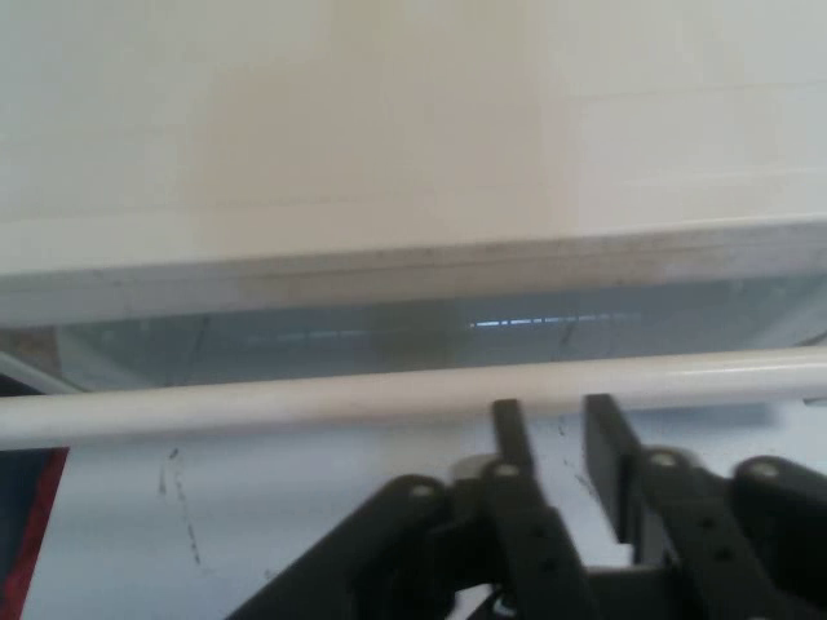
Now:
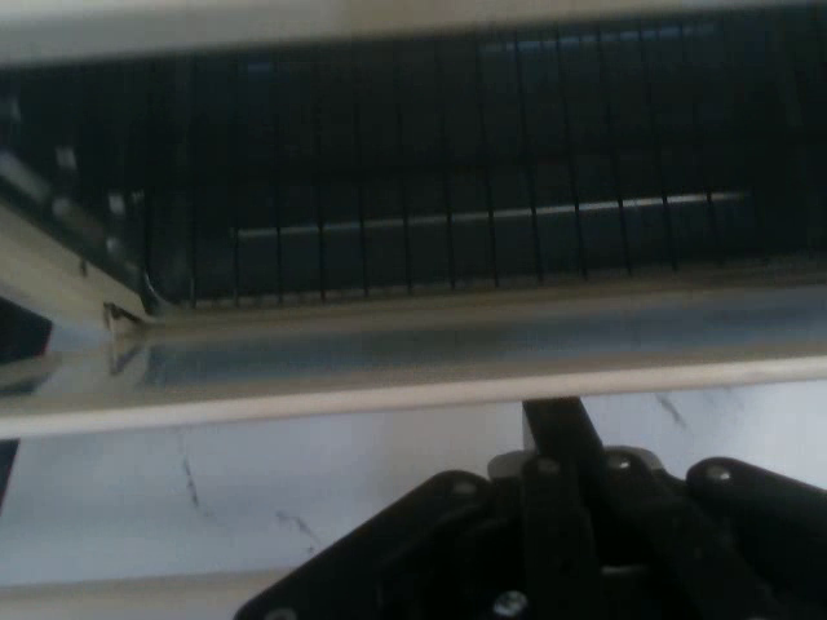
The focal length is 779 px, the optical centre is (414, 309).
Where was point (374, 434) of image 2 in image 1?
[342, 501]
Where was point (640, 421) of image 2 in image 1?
[557, 492]
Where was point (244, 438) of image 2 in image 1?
[235, 504]
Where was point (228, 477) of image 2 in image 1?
[221, 536]
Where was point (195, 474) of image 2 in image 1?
[194, 534]
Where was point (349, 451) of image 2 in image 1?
[321, 515]
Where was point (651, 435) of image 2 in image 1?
[566, 504]
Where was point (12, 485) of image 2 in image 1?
[42, 542]
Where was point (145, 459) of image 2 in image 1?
[153, 521]
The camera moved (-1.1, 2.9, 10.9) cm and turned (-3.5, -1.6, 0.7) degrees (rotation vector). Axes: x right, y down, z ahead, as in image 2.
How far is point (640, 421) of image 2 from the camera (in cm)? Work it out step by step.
Same point in image 1: (557, 492)
Lens distortion: small
Without the rotation = (557, 492) rotated by (3.5, 1.6, -0.7) degrees = (580, 441)
Shift in x = 580 - 640 = -60 px
Pixels from centre = 580 - 414 = 166 px
Depth = (focal length * move right - pixels from centre * move ahead) / shift = (779 * (-1.1) - 166 * 10.9) / (-60) = (-856.9 - 1809.4) / (-60) = -2666.3 / (-60) = 44.4 cm
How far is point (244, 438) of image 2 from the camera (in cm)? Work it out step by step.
Same point in image 1: (235, 504)
Lens distortion: small
Without the rotation = (235, 504) rotated by (3.5, 1.6, -0.7) degrees = (262, 455)
Shift in x = 262 - 244 = 18 px
Pixels from centre = 262 - 414 = -152 px
Depth = (focal length * move right - pixels from centre * move ahead) / shift = (779 * (-1.1) - (-152) * 10.9) / 18 = (-856.9 - (-1656.8)) / 18 = 799.9 / 18 = 44.4 cm
